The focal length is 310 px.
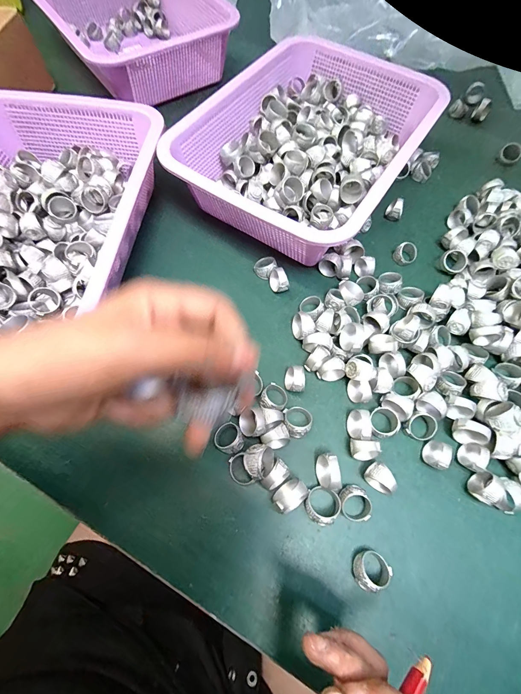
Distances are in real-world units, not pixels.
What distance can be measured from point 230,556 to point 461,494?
0.653 feet

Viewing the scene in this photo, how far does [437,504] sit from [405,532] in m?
0.04

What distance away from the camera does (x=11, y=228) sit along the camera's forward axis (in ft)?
0.99

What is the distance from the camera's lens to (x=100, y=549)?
0.34 meters

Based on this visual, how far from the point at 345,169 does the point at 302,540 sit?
0.39 m

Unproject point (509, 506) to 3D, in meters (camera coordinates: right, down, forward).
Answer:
(0.198, 0.127, 0.244)

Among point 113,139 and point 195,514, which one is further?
point 113,139

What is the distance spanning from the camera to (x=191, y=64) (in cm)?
43.6

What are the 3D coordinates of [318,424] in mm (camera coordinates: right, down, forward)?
(53, 71, 282)

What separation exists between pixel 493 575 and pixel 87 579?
1.231 feet

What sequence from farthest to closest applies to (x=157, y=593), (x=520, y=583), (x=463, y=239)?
1. (x=463, y=239)
2. (x=157, y=593)
3. (x=520, y=583)

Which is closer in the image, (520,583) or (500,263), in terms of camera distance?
(520,583)

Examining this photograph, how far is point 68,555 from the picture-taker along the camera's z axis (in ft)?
1.15

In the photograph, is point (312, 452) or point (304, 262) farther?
point (304, 262)

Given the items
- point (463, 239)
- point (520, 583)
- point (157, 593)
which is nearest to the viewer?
point (520, 583)

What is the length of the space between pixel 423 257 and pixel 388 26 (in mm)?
371

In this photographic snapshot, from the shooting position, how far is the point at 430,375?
279mm

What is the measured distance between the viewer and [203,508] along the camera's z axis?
255 mm

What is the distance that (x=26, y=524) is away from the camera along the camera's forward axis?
872 mm

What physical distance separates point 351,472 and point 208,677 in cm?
24.0

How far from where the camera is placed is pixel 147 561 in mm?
238

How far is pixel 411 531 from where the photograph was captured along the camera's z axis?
249 millimetres

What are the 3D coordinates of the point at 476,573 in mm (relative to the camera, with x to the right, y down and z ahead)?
(167, 175, 238)
